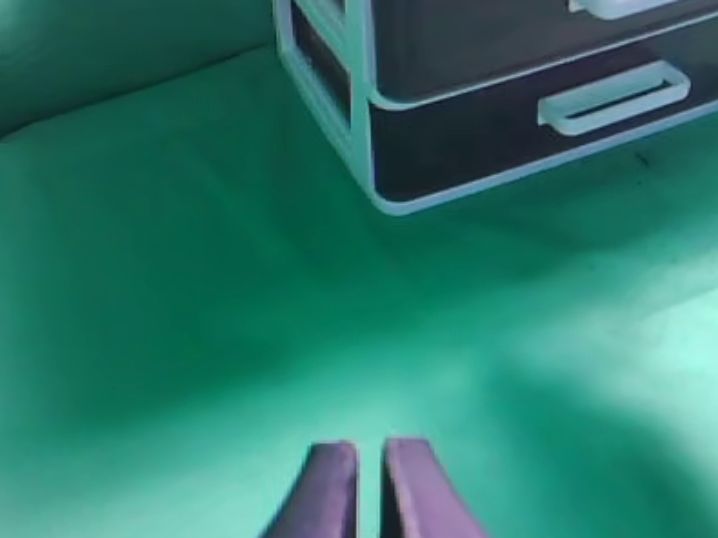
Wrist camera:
depth of the surface at (28, 109)
Answer in centimetres. Leave out the unit.
71.5
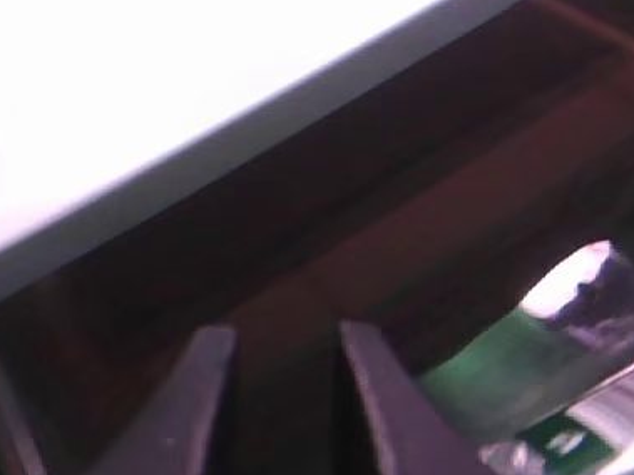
depth of the surface at (203, 425)
Answer in centimetres. Leave out the unit.
8.9
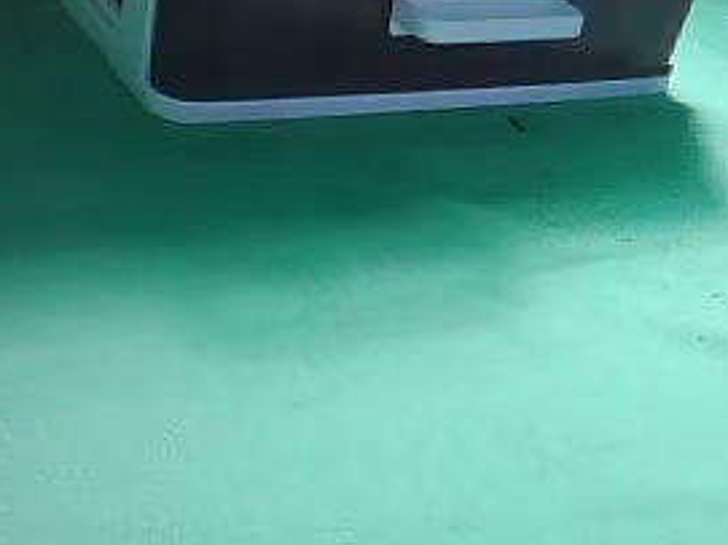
depth of the surface at (433, 210)
Answer in centimetres. Leave out the unit.
62.6
